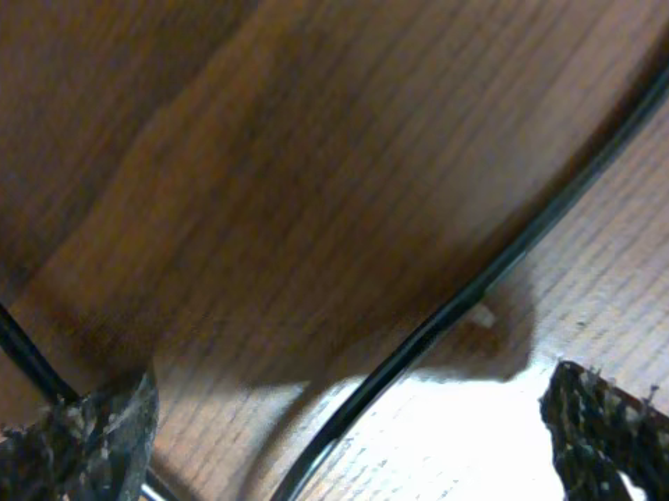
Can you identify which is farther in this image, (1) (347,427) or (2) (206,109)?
(1) (347,427)

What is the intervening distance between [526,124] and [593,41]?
0.020 m

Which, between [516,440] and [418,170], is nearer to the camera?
[418,170]

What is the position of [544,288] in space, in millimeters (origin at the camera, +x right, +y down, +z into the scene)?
(47, 9, 100)

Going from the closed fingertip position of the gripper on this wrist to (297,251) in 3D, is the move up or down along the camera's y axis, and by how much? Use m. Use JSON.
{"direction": "up", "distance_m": 0.034}

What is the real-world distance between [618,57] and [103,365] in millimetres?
123

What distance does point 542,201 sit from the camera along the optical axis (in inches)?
3.71

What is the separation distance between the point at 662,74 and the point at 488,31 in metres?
0.037

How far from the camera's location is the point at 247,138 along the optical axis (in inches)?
3.40

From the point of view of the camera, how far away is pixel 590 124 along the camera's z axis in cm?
9.0

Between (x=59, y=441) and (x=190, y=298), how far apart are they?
0.035 meters

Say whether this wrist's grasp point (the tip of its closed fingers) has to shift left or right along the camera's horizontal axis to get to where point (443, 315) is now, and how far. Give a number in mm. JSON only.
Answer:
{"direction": "right", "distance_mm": 22}

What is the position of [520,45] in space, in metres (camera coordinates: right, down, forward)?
(0.036, -0.039, 0.085)

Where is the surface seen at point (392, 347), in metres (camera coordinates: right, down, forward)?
(0.013, 0.022, 0.101)

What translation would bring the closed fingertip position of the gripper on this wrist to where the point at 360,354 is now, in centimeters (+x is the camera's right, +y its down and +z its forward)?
(0.4, -1.1, 0.6)

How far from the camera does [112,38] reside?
0.080 metres

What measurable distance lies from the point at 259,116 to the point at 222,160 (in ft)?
0.037

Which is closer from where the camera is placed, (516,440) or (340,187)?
(340,187)

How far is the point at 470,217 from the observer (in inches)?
3.70

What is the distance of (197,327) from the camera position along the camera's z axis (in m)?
0.097

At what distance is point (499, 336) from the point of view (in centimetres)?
10.2

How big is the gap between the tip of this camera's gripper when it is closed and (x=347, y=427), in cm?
1.2

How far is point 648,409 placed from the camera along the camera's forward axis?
109 millimetres

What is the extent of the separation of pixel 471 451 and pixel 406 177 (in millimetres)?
70

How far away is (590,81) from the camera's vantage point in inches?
3.46
